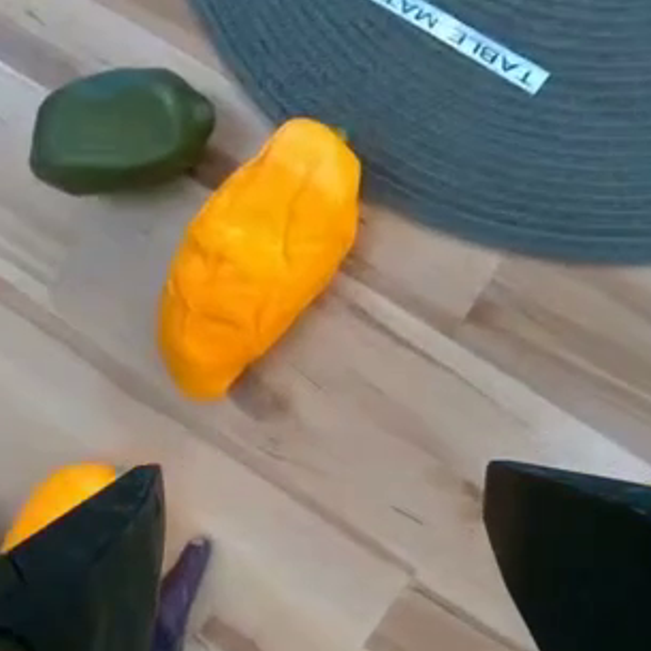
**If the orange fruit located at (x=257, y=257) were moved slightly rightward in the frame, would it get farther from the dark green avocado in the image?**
yes

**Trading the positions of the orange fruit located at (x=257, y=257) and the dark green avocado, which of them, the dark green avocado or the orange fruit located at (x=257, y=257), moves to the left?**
the orange fruit

